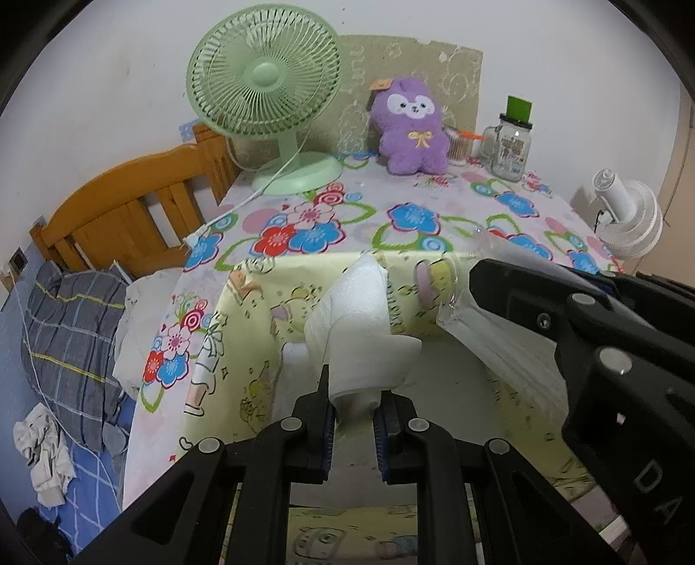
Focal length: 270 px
1. Could you check if the folded white foam sheet at (363, 330) is closer to the camera than 80 millimeters?
No.
2. Which sits in front relative to the camera, the open yellow box at (243, 348) or the surface at (210, 316)? Answer in a sentence.
Out of the open yellow box at (243, 348) and the surface at (210, 316), closest to the camera is the open yellow box at (243, 348).
3. Would you say the surface at (315, 438) or the surface at (201, 378) is farther from the camera? Answer in a sentence.
Between the surface at (315, 438) and the surface at (201, 378), the one lying at greater depth is the surface at (201, 378).
